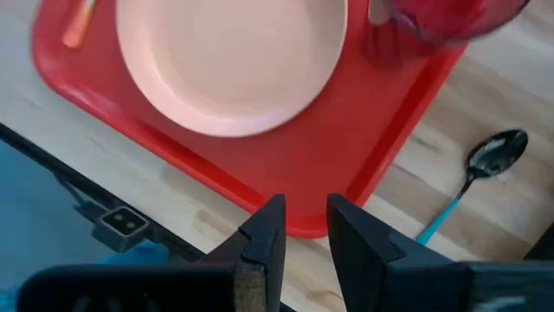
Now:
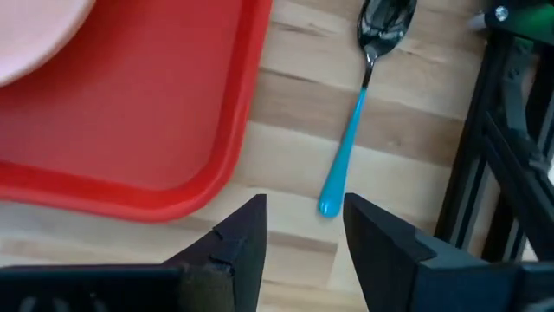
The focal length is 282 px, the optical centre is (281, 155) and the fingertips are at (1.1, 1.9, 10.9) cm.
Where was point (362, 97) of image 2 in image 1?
[454, 202]
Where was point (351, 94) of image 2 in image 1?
[447, 198]
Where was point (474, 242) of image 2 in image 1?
out of view
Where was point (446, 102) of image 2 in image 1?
[521, 226]
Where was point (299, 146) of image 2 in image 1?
[396, 219]
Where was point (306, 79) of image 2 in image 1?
[419, 177]
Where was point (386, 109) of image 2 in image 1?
[470, 215]
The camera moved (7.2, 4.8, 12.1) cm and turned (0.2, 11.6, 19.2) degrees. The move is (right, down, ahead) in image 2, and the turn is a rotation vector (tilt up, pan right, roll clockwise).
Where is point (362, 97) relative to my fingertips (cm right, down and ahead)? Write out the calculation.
Match in image 1: (454, 202)
Lens distortion: small
Corrected for the turn = (454, 202) rotated by (-0.2, -11.6, -19.2) degrees = (389, 154)
Shift in y = 154 − 97 = 57 px
Pixels from centre = 154 − 155 = -1 px
Depth = (focal length × move down − pixels from centre × move ahead) / shift = (282 × 4.8 − (-1) × 12.1) / 57 = (1353.6 − (-12.1)) / 57 = 1365.7 / 57 = 24.0 cm
Right of the camera = (x − centre x) × depth / focal length = (362 − 281) × 24.0 / 282 = 6.9 cm
Down from the camera = (y − centre y) × depth / focal length = (97 − 155) × 24.0 / 282 = -4.9 cm
From the fingertips = (right, down, depth) − fingertips = (6.9, -4.9, 24.0) − (1.1, 1.9, 10.9) = (5.8, -6.8, 13.1) cm
Between the fingers? no
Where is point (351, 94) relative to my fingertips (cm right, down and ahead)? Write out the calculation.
Match in image 1: (447, 198)
Lens distortion: small
Corrected for the turn = (447, 198) rotated by (-0.2, -11.6, -19.2) degrees = (383, 152)
Shift in y = 152 − 94 = 58 px
Pixels from centre = 152 − 155 = -3 px
Depth = (focal length × move down − pixels from centre × move ahead) / shift = (282 × 4.8 − (-3) × 12.1) / 58 = (1353.6 − (-36.3)) / 58 = 1389.9 / 58 = 24.0 cm
Right of the camera = (x − centre x) × depth / focal length = (351 − 281) × 24.0 / 282 = 6.0 cm
Down from the camera = (y − centre y) × depth / focal length = (94 − 155) × 24.0 / 282 = -5.2 cm
From the fingertips = (right, down, depth) − fingertips = (6.0, -5.2, 24.0) − (1.1, 1.9, 10.9) = (4.9, -7.1, 13.1) cm
Between the fingers? no
